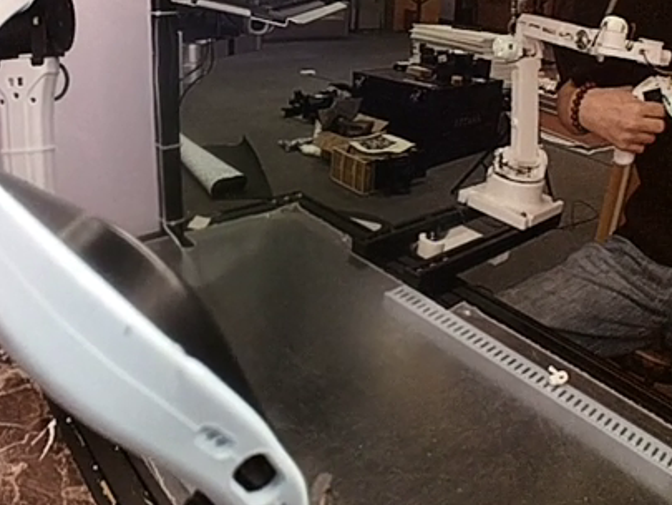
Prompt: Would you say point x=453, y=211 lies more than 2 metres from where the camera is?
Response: No.

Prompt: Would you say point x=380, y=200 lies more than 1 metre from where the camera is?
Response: Yes.

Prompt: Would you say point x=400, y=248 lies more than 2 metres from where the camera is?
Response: No.

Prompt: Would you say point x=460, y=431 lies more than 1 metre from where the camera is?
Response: No.

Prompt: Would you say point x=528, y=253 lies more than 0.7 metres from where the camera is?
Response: Yes.

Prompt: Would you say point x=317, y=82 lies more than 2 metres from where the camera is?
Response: Yes.

